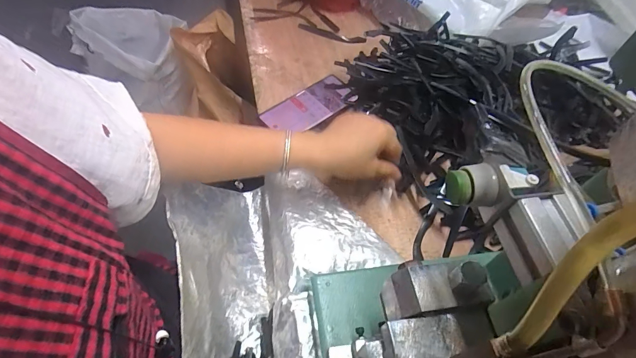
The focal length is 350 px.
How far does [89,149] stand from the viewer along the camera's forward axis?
0.275 m

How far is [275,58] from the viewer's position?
27.04 inches

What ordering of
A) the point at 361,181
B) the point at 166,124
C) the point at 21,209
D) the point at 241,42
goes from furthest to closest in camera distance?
the point at 241,42
the point at 361,181
the point at 166,124
the point at 21,209

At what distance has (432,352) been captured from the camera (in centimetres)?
22.6

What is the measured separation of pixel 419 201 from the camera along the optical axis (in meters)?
0.525

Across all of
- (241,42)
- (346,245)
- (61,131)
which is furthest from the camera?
(241,42)

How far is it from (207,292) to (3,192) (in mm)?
281

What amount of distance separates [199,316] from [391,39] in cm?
54.3

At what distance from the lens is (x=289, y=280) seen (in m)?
0.431

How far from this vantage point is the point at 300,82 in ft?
2.163

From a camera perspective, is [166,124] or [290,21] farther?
[290,21]

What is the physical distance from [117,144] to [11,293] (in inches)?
5.41

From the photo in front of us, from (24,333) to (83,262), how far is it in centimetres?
5.4

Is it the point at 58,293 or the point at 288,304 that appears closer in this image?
the point at 58,293

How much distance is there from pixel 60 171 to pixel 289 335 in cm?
28.6

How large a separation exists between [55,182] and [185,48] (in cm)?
83.6

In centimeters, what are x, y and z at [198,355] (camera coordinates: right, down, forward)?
(-13.3, 19.7, 39.4)

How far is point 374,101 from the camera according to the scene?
1.891 ft

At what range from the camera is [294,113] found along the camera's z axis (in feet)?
1.968

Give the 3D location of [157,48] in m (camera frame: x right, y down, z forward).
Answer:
(-0.556, -0.454, 1.230)

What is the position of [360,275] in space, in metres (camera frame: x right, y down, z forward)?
(0.048, 0.109, 0.402)

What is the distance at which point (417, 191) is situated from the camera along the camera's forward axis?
52.8cm
